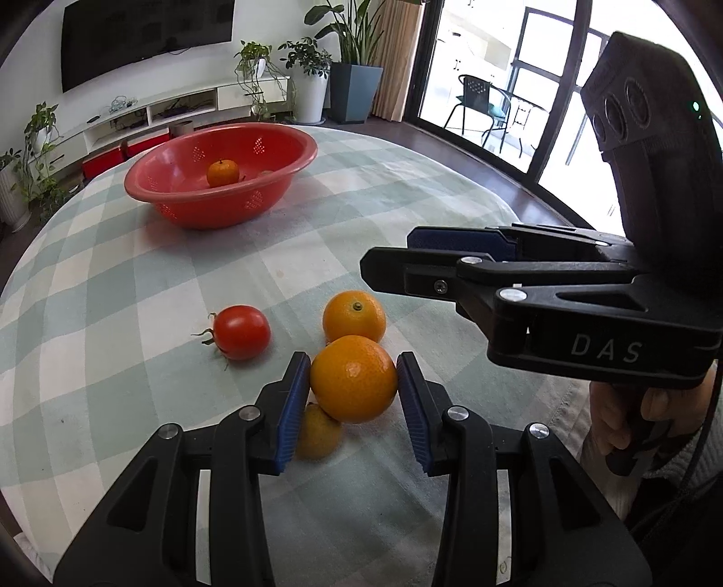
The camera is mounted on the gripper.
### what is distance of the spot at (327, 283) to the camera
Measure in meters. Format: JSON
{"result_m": 0.20}

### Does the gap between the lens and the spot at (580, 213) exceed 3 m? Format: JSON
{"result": false}

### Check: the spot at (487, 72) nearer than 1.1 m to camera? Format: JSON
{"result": false}

